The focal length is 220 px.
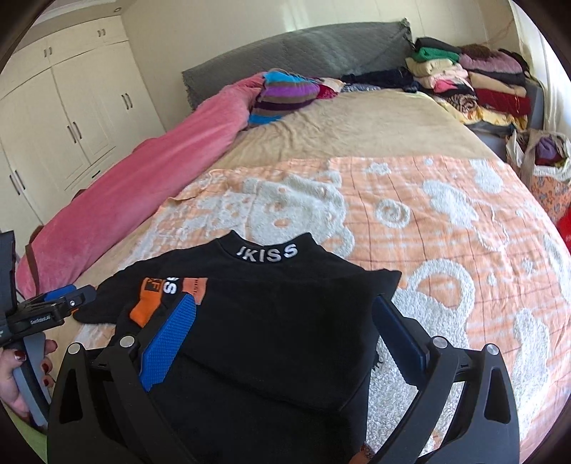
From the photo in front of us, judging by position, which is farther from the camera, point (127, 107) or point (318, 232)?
point (127, 107)

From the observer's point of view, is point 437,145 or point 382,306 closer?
point 382,306

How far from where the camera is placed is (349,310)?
0.207m

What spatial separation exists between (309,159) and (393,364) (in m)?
0.499

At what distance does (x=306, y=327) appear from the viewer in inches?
8.76

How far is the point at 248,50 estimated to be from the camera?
1397mm

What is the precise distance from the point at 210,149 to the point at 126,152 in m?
2.007

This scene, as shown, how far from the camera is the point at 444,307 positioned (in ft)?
0.637

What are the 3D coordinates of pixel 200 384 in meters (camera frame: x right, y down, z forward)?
(-0.095, 0.171, 0.195)

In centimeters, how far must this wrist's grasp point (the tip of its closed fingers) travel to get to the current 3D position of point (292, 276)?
14.9

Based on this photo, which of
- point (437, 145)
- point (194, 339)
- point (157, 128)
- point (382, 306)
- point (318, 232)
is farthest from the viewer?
point (157, 128)

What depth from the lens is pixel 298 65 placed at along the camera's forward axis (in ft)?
4.593

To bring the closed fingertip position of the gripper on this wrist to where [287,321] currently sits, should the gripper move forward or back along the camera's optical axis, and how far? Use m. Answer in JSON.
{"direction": "forward", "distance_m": 0.106}

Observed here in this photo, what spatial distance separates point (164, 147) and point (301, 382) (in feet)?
2.522

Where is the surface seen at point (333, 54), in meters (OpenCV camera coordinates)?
(0.392, -1.427, 1.264)

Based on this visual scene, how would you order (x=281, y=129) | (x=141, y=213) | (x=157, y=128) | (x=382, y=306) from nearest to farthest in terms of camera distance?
1. (x=382, y=306)
2. (x=141, y=213)
3. (x=281, y=129)
4. (x=157, y=128)

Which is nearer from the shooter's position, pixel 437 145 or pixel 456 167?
pixel 456 167

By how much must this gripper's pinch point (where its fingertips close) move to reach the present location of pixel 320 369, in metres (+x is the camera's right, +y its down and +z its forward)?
(0.035, 0.096, 0.056)

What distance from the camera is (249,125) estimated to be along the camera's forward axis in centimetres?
100.7

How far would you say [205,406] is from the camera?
0.173m

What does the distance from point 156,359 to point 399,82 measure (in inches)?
68.87

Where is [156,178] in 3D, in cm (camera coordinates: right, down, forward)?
(-40.0, -17.5, 58.9)

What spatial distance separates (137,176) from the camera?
561 millimetres

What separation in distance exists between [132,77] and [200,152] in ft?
8.023

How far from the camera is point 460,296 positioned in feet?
0.632

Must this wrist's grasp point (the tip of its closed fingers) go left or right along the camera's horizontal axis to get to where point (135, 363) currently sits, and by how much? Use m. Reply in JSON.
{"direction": "left", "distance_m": 0.056}

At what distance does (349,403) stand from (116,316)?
39.9cm
